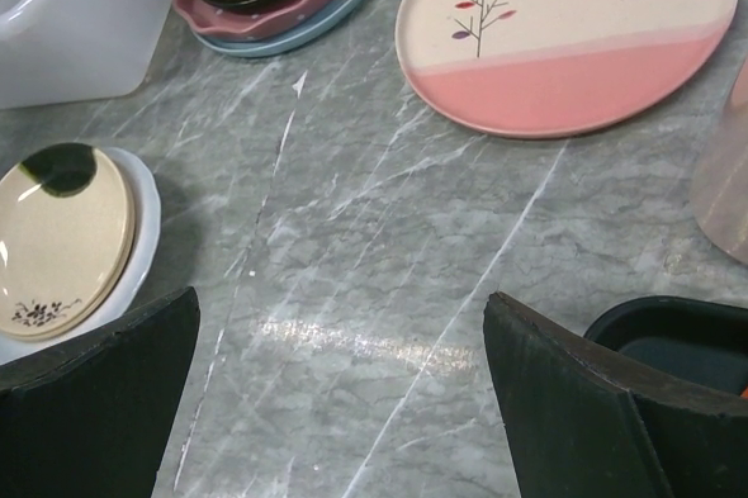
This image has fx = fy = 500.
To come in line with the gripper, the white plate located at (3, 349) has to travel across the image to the right.
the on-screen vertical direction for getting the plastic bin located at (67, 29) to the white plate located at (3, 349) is down
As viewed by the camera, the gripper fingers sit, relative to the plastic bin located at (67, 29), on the right.
